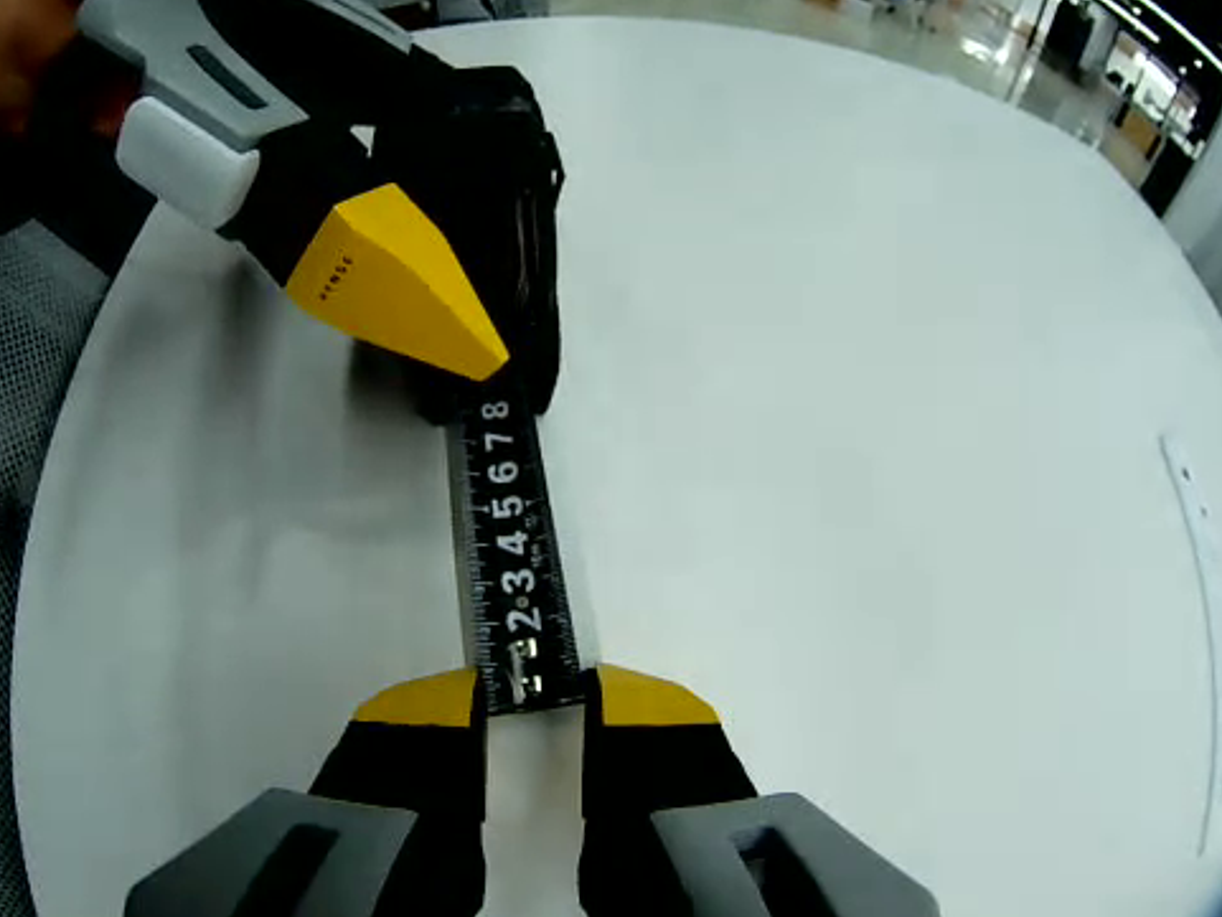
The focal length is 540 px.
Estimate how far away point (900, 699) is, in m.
0.12
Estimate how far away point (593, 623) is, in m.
0.13
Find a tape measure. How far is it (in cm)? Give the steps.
Location: (511, 580)
Opposite edges: (458, 554), (556, 539)
Size in pixels = sqrt((556 - 458)^2 + (554 - 539)^2) = 99 px
Actual size ≈ 2.3 cm
Distance = focal length * actual size / size in pixels = 540 * 2.3 / 99 = 12.5 cm
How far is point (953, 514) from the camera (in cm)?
14.4
